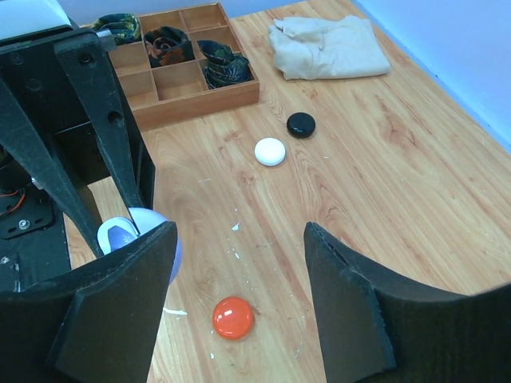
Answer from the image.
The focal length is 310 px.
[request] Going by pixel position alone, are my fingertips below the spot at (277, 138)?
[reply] yes
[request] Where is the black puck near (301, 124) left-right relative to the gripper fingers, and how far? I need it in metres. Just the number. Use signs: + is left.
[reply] -0.087
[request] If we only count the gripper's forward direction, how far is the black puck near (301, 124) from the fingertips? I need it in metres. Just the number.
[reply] 0.339
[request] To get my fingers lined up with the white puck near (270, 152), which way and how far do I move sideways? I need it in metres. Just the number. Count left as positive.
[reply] -0.033
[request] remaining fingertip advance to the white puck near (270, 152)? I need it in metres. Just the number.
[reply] 0.282
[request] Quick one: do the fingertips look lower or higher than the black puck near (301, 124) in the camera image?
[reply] lower
